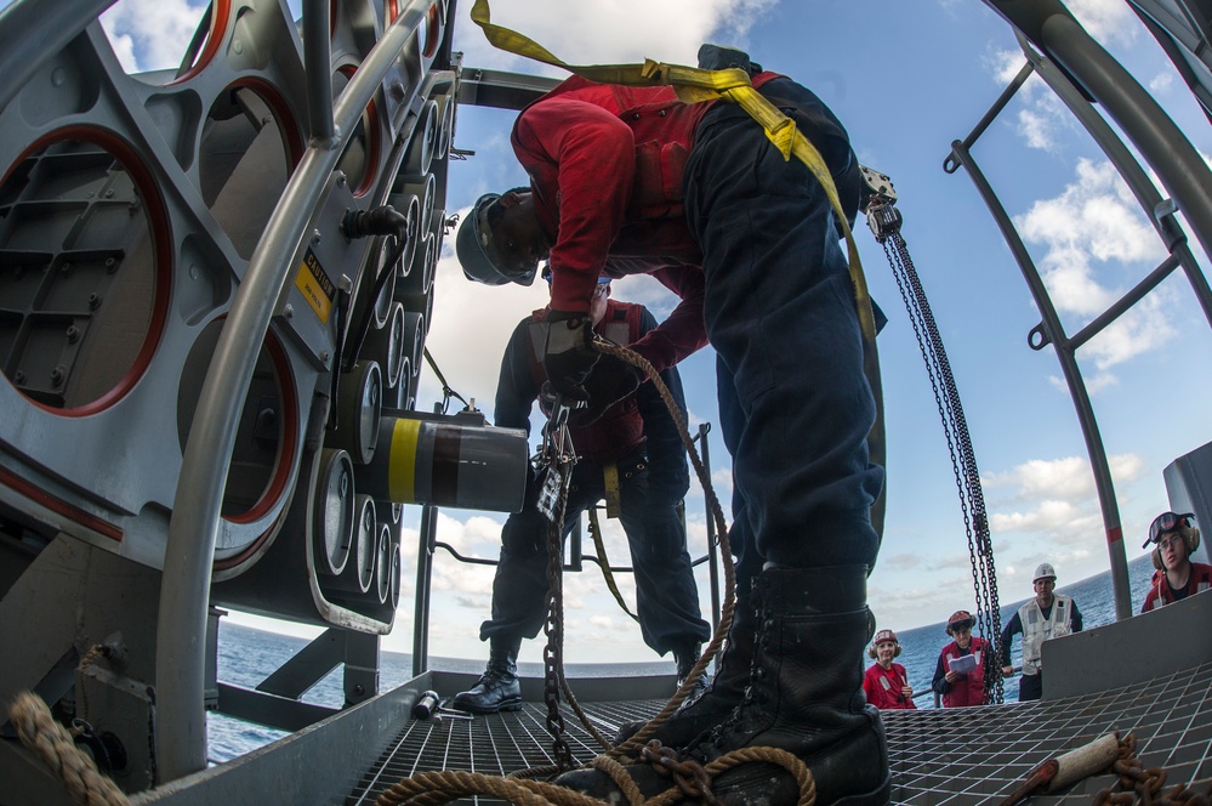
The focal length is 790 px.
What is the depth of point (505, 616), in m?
2.709
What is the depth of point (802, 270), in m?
1.357
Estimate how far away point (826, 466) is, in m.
1.224
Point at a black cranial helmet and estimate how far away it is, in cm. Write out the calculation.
Pixel: (485, 249)
Endpoints: (468, 213), (502, 284)
Size in pixels = √((502 - 468)² + (284 - 213)²) = 79 px
Physical size ≈ 23.3 cm
Depth = focal length · physical size / size in pixels = 790 · 23.3 / 79 = 233.0 cm
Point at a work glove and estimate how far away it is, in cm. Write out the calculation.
Pixel: (569, 353)
Endpoints: (567, 311), (570, 399)
Size in pixels = √((570 - 567)² + (399 - 311)²) = 88 px
Physical size ≈ 19.5 cm
Depth = focal length · physical size / size in pixels = 790 · 19.5 / 88 = 175.1 cm
